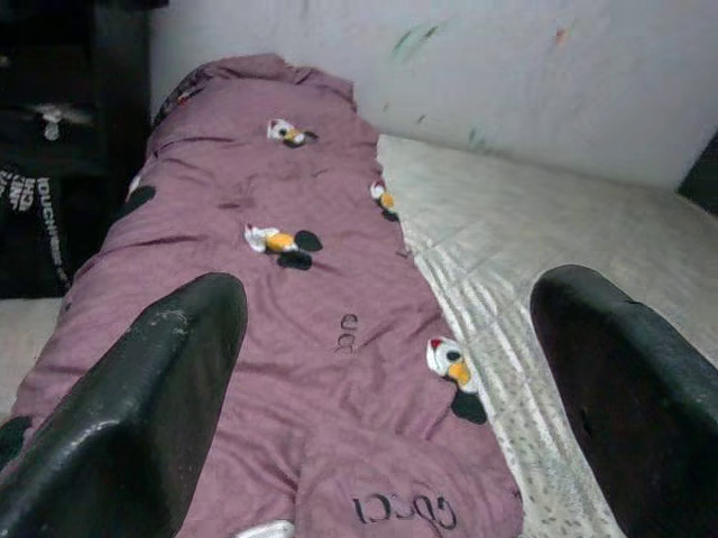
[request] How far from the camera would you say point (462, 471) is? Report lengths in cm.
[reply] Around 44.8 centimetres.
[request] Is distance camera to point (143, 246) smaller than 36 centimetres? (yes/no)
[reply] No.
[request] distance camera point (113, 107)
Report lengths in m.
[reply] Somewhere near 1.036 metres.
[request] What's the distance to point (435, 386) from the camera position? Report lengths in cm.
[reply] That's 56.9 centimetres.
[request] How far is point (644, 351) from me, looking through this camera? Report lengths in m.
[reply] Its depth is about 0.068 metres.
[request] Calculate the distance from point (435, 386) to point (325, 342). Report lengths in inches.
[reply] It comes to 5.9 inches.
